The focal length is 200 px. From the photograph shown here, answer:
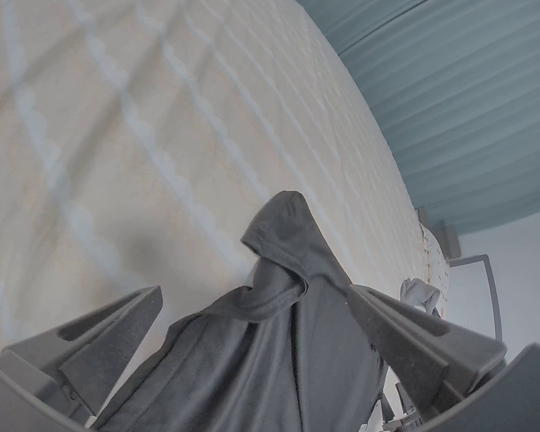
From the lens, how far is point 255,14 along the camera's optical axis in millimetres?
324

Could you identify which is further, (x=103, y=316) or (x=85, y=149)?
(x=85, y=149)

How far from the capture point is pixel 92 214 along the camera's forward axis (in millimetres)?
103

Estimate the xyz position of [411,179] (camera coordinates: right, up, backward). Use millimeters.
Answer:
(1088, 247, -1361)

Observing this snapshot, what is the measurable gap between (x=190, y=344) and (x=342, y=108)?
0.628 meters

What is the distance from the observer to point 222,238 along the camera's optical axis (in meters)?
0.174

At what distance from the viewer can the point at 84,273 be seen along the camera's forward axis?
94 mm

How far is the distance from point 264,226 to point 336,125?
0.374 m

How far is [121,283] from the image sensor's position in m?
0.110

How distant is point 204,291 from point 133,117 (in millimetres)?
152

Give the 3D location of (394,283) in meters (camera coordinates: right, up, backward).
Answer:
(0.353, -0.198, -0.521)

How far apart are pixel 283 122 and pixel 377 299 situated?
266 mm

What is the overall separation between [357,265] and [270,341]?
9.36 inches

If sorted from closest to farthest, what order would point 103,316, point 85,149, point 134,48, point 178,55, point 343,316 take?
point 103,316
point 85,149
point 134,48
point 178,55
point 343,316

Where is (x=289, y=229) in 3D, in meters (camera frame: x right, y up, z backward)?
(0.020, -0.014, -0.210)

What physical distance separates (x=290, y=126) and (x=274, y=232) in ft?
0.589

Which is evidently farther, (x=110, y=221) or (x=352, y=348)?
(x=352, y=348)

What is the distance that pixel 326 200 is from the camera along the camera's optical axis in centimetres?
31.7

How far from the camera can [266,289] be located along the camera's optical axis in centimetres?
17.7

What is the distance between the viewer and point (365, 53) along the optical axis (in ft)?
3.203

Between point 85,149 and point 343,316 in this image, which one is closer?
point 85,149

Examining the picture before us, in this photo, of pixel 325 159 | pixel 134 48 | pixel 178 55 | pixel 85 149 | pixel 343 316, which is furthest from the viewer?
pixel 325 159

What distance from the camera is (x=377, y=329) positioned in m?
0.072
